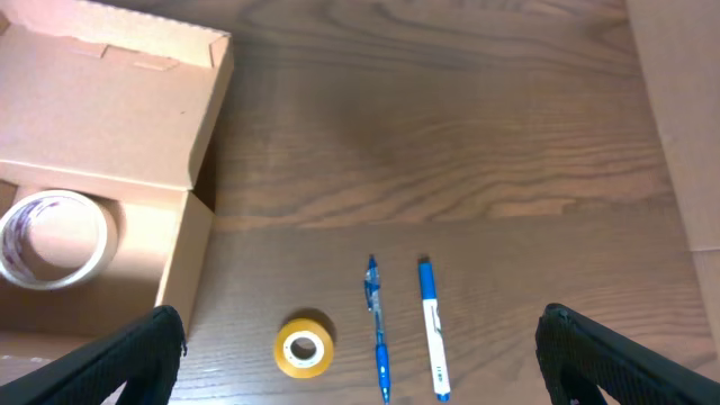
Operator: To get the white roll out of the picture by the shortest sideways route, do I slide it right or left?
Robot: left
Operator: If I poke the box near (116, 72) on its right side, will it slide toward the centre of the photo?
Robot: no
